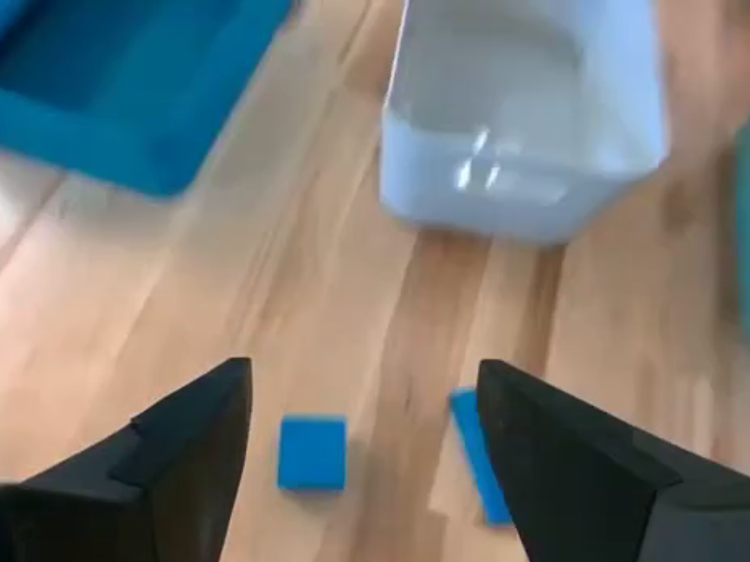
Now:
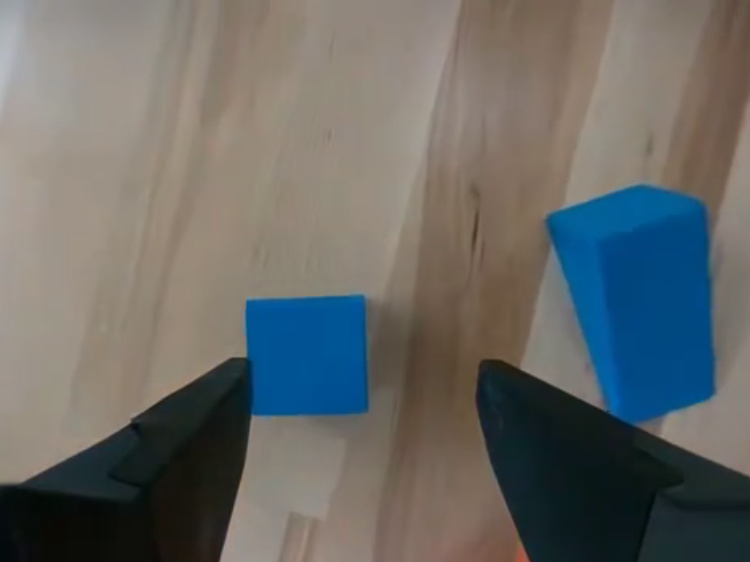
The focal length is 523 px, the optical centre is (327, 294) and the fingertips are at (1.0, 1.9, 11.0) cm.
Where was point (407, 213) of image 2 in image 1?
[370, 385]
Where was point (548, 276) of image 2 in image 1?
[449, 431]
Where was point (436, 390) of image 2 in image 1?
[384, 496]
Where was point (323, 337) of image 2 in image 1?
[323, 441]
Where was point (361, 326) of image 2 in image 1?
[342, 437]
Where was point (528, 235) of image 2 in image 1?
[438, 407]
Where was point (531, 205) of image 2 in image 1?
[439, 390]
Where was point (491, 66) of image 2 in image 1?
[418, 315]
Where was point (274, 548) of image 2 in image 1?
out of view
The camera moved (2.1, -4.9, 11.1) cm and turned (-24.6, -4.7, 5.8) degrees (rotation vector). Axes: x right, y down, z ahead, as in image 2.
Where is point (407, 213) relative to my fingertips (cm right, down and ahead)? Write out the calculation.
Same point in image 1: (370, 385)
Lens distortion: small
Without the rotation = (370, 385) rotated by (24.6, 4.7, -5.8) degrees = (413, 149)
Shift in y = 149 - 213 = -64 px
Pixels from centre = 149 - 294 = -145 px
Depth = (focal length * move down - pixels from centre * move ahead) / shift = (523 * (-4.9) - (-145) * 11.1) / (-64) = (-2562.7 - (-1609.5)) / (-64) = -953.2 / (-64) = 14.9 cm
Right of the camera = (x - centre x) * depth / focal length = (407 - 327) * 14.9 / 523 = 2.3 cm
Down from the camera = (y - centre y) * depth / focal length = (213 - 294) * 14.9 / 523 = -2.3 cm
From the fingertips = (right, down, depth) - fingertips = (2.3, -2.3, 14.9) - (1.0, 1.9, 11.0) = (1.3, -4.2, 3.9) cm
Between the fingers? no
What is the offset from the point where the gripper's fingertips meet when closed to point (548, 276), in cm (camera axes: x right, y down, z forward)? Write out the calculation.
Same point in image 1: (449, 431)
Lens distortion: small
Without the rotation = (449, 431) rotated by (24.6, 4.7, -5.8) degrees = (496, 188)
Shift in y = 188 - 276 = -88 px
Pixels from centre = 188 - 294 = -106 px
Depth = (focal length * move down - pixels from centre * move ahead) / shift = (523 * (-4.9) - (-106) * 11.1) / (-88) = (-2562.7 - (-1176.6)) / (-88) = -1386.1 / (-88) = 15.8 cm
Right of the camera = (x - centre x) * depth / focal length = (548 - 327) * 15.8 / 523 = 6.7 cm
Down from the camera = (y - centre y) * depth / focal length = (276 - 294) * 15.8 / 523 = -0.5 cm
From the fingertips = (right, down, depth) - fingertips = (6.7, -0.5, 15.8) - (1.0, 1.9, 11.0) = (5.7, -2.4, 4.8) cm
Between the fingers? no
